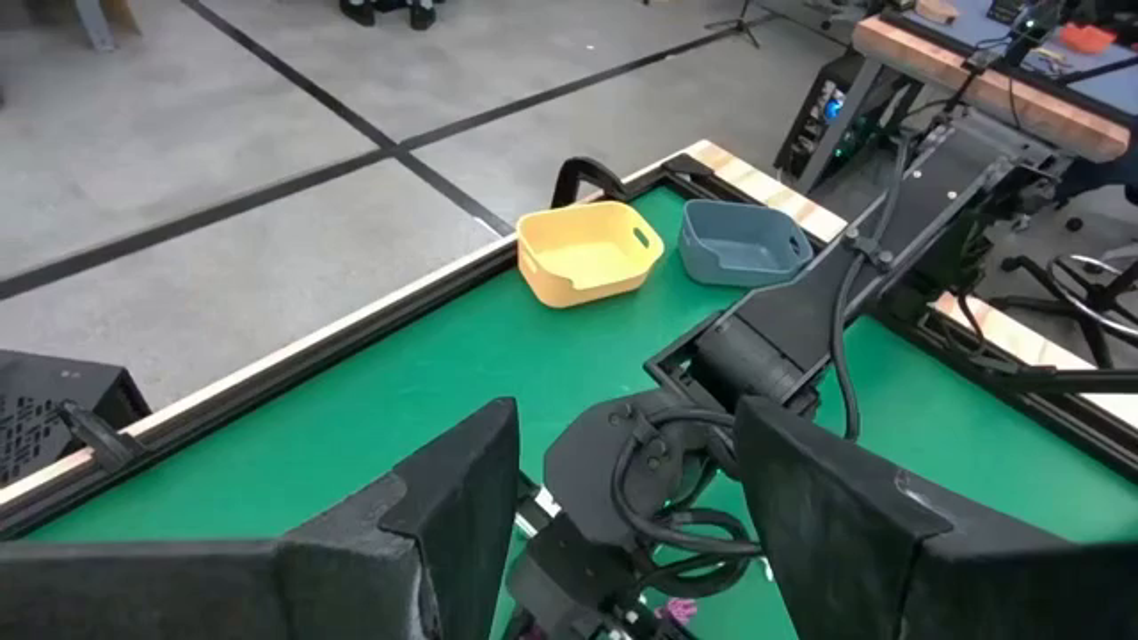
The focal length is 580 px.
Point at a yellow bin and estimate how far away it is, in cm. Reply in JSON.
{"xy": [591, 248], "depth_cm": 71.0}
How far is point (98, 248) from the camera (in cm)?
175.8
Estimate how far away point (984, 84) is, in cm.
174.0
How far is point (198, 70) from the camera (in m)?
2.548
